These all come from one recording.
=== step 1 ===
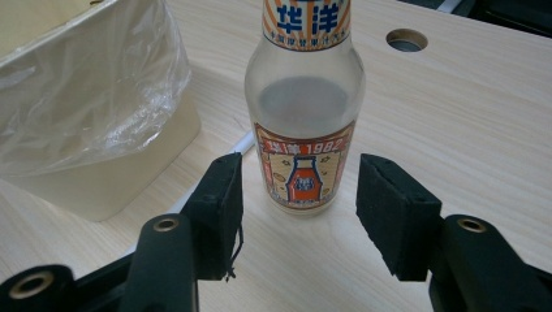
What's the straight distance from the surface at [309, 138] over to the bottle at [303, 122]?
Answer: 1.0 cm
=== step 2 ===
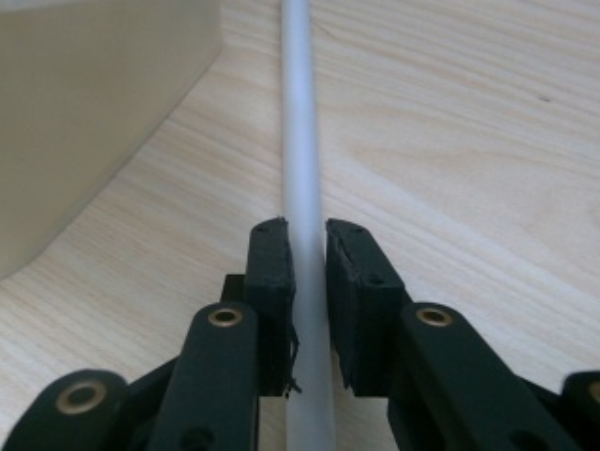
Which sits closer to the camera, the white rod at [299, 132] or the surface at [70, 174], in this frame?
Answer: the surface at [70, 174]
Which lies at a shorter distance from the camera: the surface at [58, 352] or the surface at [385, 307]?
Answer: the surface at [385, 307]
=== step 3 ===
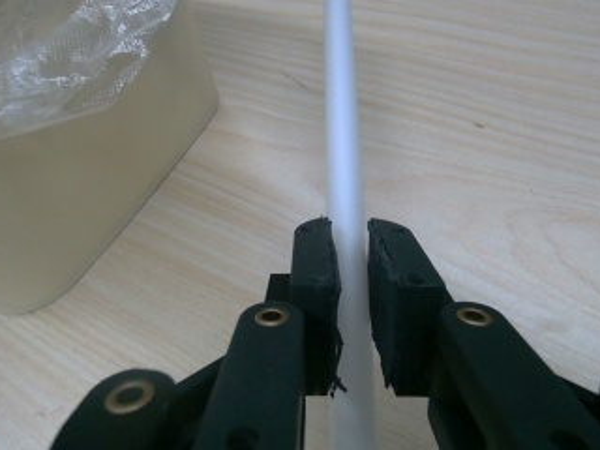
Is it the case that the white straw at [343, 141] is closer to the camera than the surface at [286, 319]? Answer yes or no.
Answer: no
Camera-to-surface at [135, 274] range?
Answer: 15.8 cm
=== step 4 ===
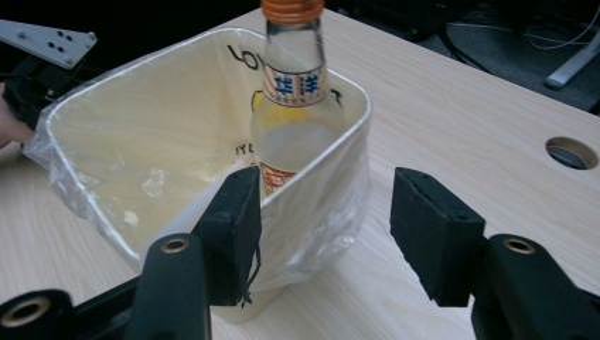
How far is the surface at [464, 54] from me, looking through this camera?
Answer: 154.9 cm
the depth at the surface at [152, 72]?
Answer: 22.8 cm
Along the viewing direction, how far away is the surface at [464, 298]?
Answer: 7.5 cm
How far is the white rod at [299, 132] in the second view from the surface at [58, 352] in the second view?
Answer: 9.3 cm
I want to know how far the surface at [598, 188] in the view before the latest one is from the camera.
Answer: 15.0 cm
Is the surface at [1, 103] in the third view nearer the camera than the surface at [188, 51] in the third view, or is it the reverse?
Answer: the surface at [1, 103] in the third view
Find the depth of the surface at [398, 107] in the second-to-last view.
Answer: 18.6 cm
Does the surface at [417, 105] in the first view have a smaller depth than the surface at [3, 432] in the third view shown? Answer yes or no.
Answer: no
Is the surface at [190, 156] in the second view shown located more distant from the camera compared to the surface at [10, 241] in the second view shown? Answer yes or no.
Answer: yes
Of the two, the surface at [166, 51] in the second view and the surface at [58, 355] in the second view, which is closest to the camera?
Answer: the surface at [58, 355] in the second view
